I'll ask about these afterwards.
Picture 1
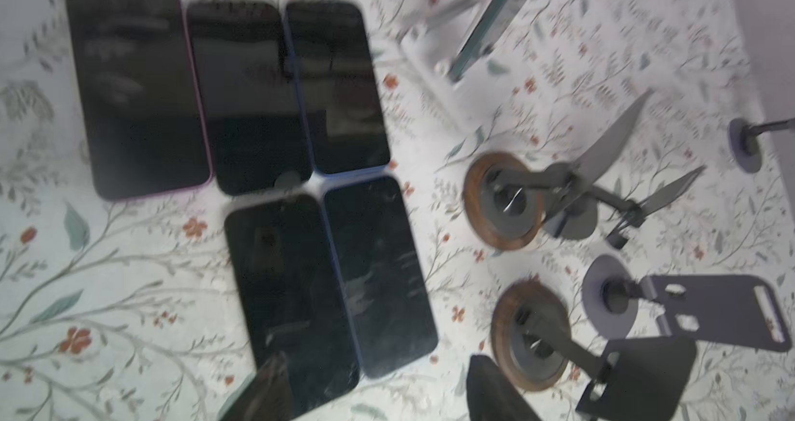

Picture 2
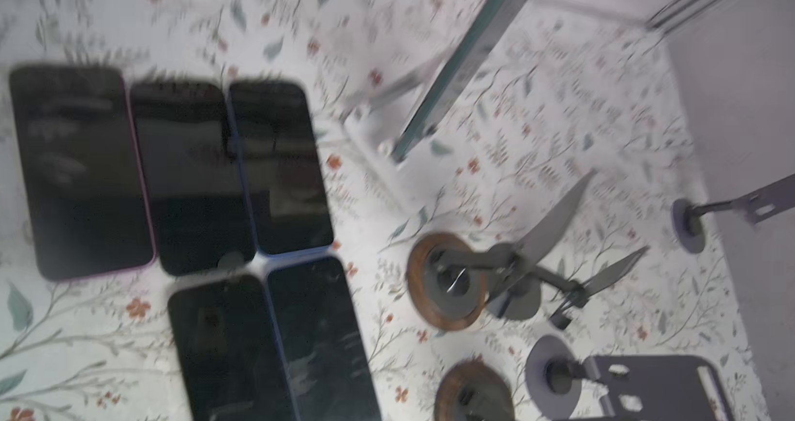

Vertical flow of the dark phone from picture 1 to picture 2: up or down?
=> down
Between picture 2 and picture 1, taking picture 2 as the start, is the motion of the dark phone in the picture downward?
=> no
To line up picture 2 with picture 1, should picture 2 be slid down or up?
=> up
